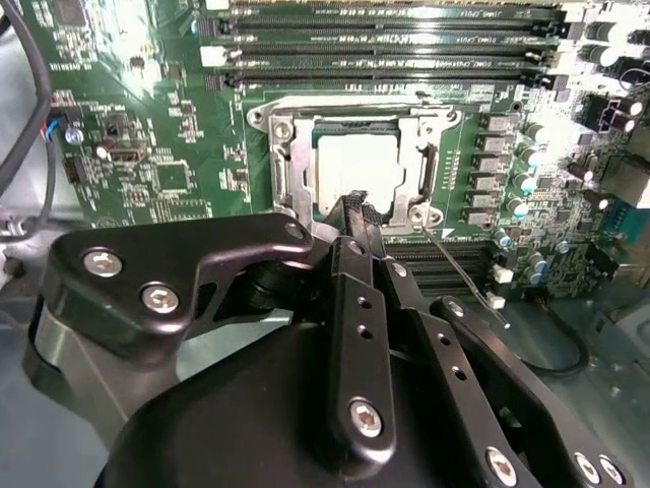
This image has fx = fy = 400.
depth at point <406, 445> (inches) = 3
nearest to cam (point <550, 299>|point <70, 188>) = point <70, 188>
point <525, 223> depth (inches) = 9
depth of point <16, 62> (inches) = 7
